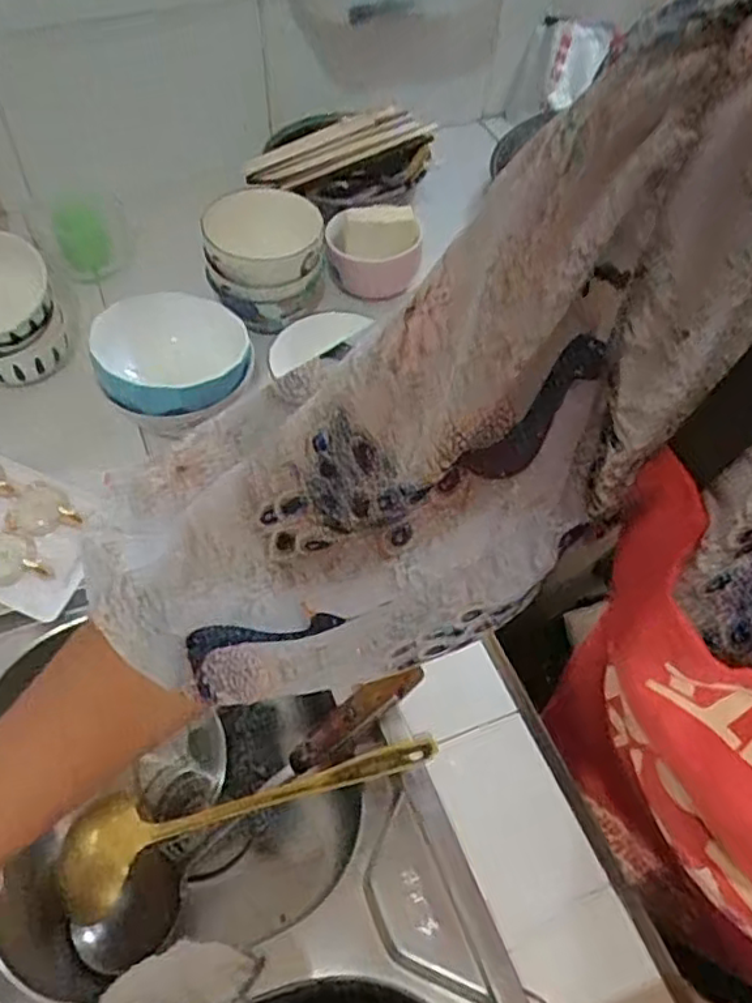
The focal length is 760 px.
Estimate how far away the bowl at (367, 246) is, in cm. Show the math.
Endpoints: (326, 252), (422, 252)
Actual size ≈ 10.8 cm
Apparent size = 422 - 326 = 96 px
Depth = focal length * actual size / apparent size = 760 * 10.8 / 96 = 85.5 cm
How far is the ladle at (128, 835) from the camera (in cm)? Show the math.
Endpoints: (67, 912), (428, 735)
Actual size ≈ 31.4 cm
Apparent size = sqrt((428 - 67)^2 + (912 - 735)^2) = 402 px
Depth = focal length * actual size / apparent size = 760 * 31.4 / 402 = 59.4 cm
